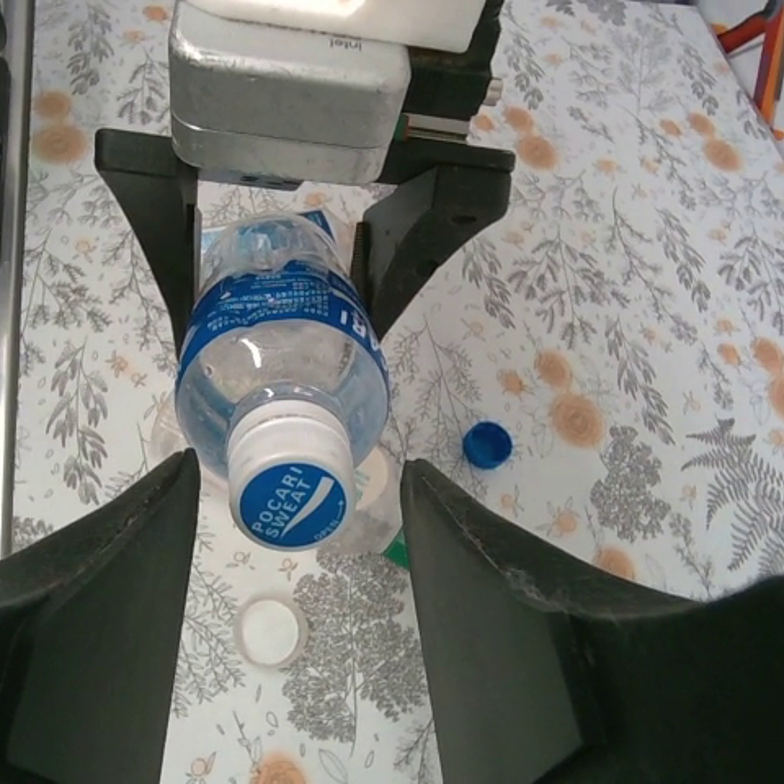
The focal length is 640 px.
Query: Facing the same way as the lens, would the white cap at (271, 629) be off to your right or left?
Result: left
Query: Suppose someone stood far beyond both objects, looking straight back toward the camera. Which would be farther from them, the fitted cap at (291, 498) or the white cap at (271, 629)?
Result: the fitted cap
